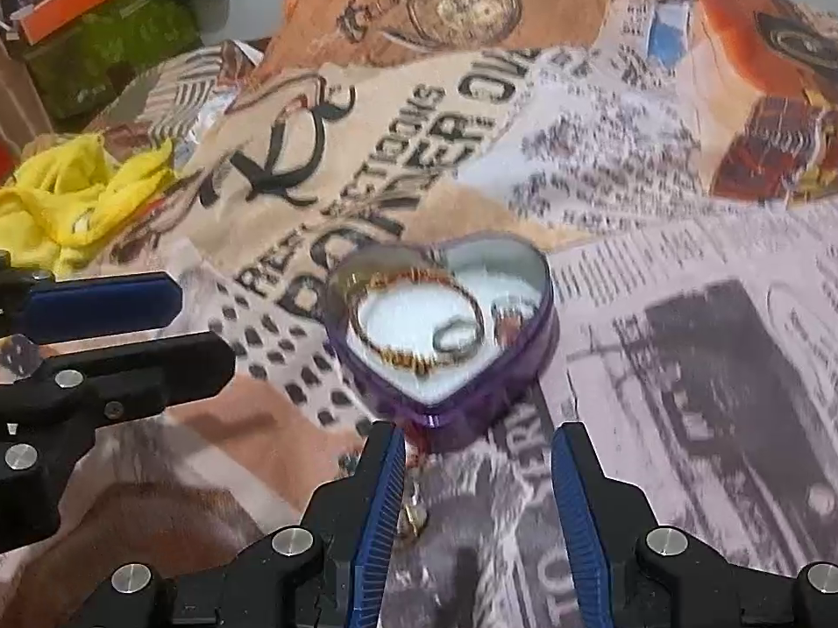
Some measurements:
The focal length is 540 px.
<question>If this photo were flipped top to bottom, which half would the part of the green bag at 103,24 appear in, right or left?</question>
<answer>left</answer>
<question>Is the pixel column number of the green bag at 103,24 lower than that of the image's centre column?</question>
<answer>yes</answer>
